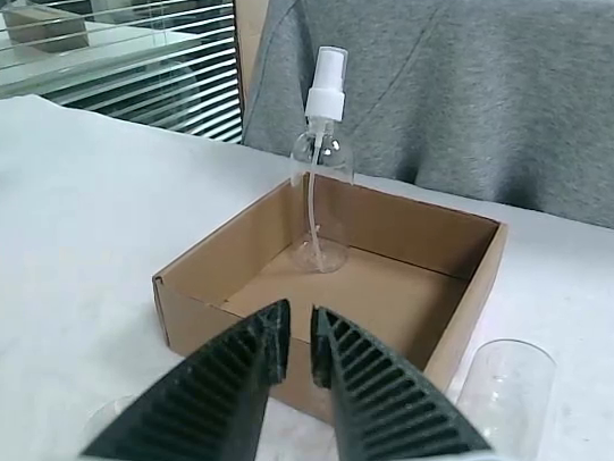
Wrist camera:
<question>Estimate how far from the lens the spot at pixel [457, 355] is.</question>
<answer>280 mm</answer>
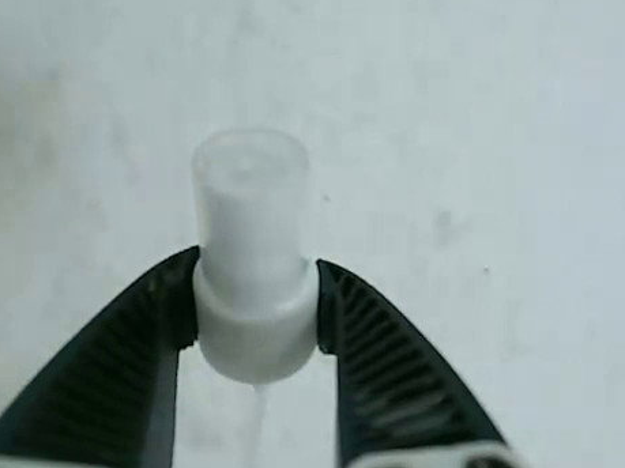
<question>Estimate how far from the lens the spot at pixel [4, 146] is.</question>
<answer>206 mm</answer>
